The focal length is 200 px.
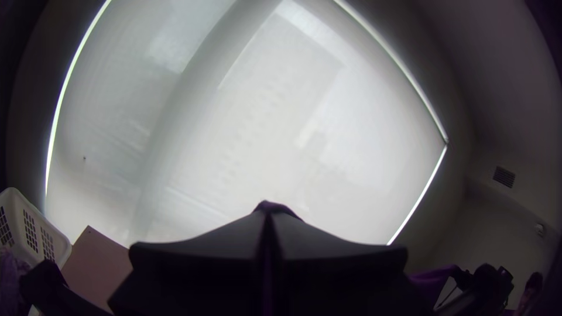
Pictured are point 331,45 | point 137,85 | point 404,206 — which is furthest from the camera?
point 404,206

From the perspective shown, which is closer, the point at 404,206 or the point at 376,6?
the point at 376,6

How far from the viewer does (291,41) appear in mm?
601

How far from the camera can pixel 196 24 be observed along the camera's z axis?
20.46 inches

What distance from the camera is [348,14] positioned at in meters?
0.603

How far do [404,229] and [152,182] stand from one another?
4.490ft

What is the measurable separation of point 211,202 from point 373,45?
90.5 cm

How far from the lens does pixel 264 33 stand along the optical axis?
22.67 inches

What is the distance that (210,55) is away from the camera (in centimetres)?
56.4

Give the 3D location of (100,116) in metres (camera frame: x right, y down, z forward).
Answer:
(-0.588, -0.160, 0.524)

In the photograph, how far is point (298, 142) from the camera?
2.317 ft

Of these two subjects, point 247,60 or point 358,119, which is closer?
point 247,60

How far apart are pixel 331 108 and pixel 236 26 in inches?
17.36

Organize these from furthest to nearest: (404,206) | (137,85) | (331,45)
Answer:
(404,206) > (331,45) > (137,85)

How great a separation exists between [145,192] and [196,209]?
0.668 feet

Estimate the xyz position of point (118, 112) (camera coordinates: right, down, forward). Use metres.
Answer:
(-0.506, -0.168, 0.540)

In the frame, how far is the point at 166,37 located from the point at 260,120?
43.6 cm

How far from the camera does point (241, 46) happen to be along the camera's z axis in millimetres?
575

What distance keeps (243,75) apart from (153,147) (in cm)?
38.0

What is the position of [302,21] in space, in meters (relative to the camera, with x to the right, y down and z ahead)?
(0.128, -0.498, 0.586)

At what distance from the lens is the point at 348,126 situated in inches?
28.82

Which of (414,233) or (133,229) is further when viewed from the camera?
(414,233)

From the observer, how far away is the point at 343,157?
2.509 ft
